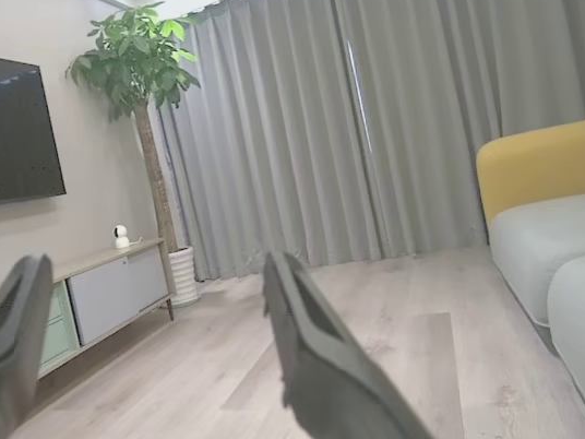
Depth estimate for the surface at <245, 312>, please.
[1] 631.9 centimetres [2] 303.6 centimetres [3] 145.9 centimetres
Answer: 2
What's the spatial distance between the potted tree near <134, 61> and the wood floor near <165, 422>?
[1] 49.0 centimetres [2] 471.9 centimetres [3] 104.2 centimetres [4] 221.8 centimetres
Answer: 4
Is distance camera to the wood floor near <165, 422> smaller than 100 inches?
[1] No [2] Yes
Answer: 2
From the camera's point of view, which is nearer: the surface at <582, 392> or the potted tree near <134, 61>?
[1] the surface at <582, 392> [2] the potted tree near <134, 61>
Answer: 1
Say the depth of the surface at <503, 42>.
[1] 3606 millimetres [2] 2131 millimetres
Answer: 1
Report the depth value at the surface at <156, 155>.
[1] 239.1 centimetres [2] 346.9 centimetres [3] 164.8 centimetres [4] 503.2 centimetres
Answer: 2
